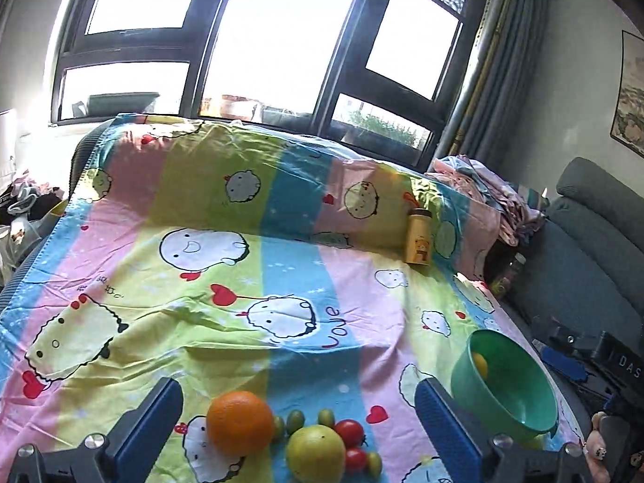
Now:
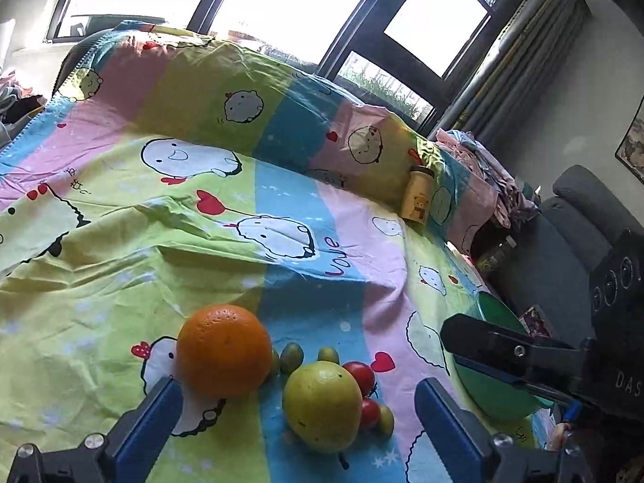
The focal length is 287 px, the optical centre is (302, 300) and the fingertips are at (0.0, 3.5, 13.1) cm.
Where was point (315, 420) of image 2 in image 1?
[306, 469]
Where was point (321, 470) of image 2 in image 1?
out of view
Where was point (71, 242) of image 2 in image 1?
[116, 347]
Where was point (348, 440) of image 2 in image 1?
[335, 482]
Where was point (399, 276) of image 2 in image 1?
[395, 332]
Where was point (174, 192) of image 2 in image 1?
[191, 291]
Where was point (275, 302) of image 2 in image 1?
[281, 379]
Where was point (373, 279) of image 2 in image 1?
[368, 342]
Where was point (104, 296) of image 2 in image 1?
[149, 389]
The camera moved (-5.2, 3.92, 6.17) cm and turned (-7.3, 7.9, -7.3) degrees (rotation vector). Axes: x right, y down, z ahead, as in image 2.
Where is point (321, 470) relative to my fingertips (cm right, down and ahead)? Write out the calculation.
Match in image 1: out of view, so can't triangulate
Depth ≈ 17.7 cm
Right of the camera ≈ 1.3 cm
Down from the camera ≈ 12.0 cm
Offset = (right, down, depth) − fingertips = (1.3, 12.0, 17.7) − (0.0, 3.5, 13.1) = (1.3, 8.5, 4.6) cm
Would the fingertips close on that exact spot? no
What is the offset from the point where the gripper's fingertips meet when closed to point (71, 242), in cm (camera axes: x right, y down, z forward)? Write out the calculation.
Match in image 1: (116, 347)
Lens distortion: too large to triangulate
Depth ≈ 18.0 cm
Right of the camera ≈ -19.6 cm
Down from the camera ≈ -4.9 cm
Offset = (right, down, depth) − fingertips = (-19.6, -4.9, 18.0) − (0.0, 3.5, 13.1) = (-19.6, -8.4, 4.9) cm
Would the fingertips close on that exact spot? no
